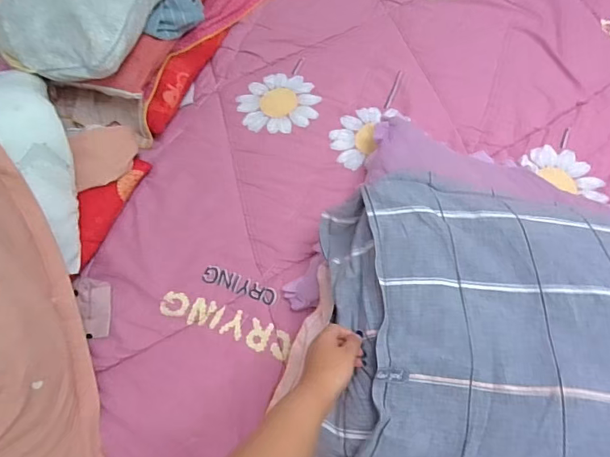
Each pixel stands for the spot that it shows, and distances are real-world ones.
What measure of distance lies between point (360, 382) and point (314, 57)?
2.503 ft

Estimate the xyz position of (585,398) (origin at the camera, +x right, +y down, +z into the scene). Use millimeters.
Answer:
(302, 182, 470)

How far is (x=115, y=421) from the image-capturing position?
756mm

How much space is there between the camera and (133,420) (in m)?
0.758

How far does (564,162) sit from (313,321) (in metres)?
0.598

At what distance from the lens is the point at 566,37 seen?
38.58 inches

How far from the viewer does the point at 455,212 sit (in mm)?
598

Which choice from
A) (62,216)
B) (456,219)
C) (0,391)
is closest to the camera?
(456,219)

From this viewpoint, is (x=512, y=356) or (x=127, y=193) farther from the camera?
(x=127, y=193)

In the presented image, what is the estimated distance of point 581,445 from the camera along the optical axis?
0.457 metres

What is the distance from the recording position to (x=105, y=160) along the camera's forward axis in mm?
871

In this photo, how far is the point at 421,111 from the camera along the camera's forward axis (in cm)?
93.0

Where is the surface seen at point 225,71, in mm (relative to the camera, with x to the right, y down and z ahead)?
(-183, -369, 1032)

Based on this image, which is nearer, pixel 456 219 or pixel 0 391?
pixel 456 219

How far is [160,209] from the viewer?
2.942 ft

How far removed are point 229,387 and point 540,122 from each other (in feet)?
2.635

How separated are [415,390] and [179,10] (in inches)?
33.34

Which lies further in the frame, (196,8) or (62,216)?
(196,8)

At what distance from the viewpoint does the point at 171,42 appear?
0.958 meters

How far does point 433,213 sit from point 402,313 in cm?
14.3

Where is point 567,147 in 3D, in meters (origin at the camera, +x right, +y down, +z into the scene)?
(0.533, -0.165, 0.865)

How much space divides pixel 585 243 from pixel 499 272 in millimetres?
119

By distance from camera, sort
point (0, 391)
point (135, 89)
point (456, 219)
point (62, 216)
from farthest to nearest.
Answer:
point (135, 89) > point (62, 216) > point (0, 391) > point (456, 219)
